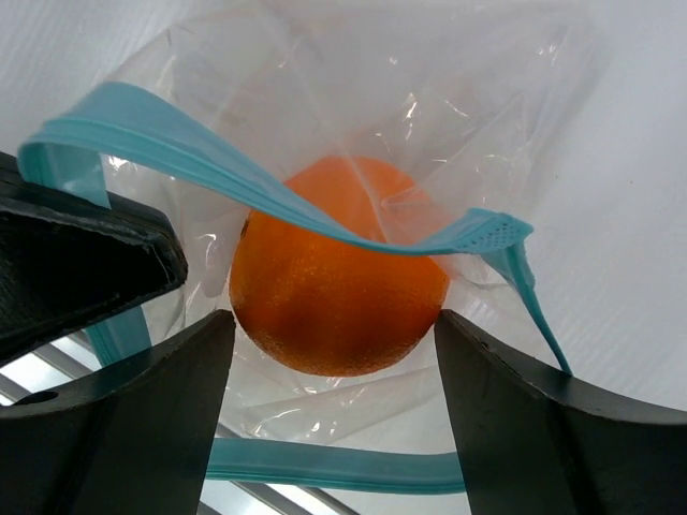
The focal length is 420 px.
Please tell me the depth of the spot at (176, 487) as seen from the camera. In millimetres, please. It's 98 millimetres away.
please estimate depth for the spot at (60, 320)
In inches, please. Close to 3.1 inches.
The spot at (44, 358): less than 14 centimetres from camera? no
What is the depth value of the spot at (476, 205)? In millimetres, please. The spot at (476, 205) sits about 181 millimetres away.
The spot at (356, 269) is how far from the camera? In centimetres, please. I'd estimate 11.6 centimetres.
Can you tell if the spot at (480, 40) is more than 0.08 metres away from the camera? yes
